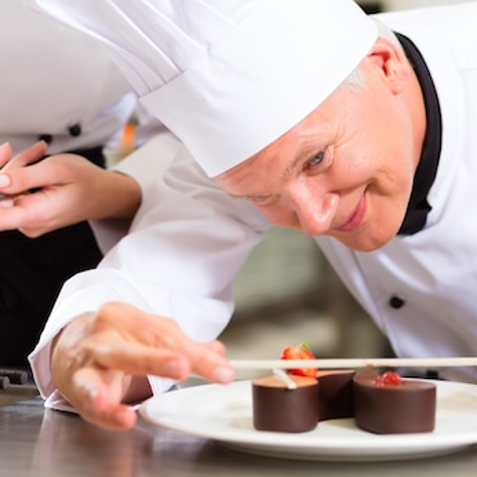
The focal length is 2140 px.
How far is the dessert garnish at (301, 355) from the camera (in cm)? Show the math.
Edges: (280, 358), (315, 358)
True span ≈ 2.7 cm
Apparent span = 315 - 280 = 35 px
Distance = focal length · true span / apparent span = 2140 · 2.7 / 35 = 165.1 cm
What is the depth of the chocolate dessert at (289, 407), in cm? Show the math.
Edges: (252, 404), (319, 404)
True span ≈ 5.1 cm
Apparent span = 319 - 252 = 67 px
Distance = focal length · true span / apparent span = 2140 · 5.1 / 67 = 162.9 cm
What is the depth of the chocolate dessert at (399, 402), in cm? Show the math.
Edges: (353, 402), (436, 402)
True span ≈ 6.2 cm
Apparent span = 436 - 353 = 83 px
Distance = focal length · true span / apparent span = 2140 · 6.2 / 83 = 159.9 cm
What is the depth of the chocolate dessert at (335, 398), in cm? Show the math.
Edges: (335, 370), (335, 419)
True span ≈ 3.9 cm
Apparent span = 419 - 370 = 49 px
Distance = focal length · true span / apparent span = 2140 · 3.9 / 49 = 170.3 cm
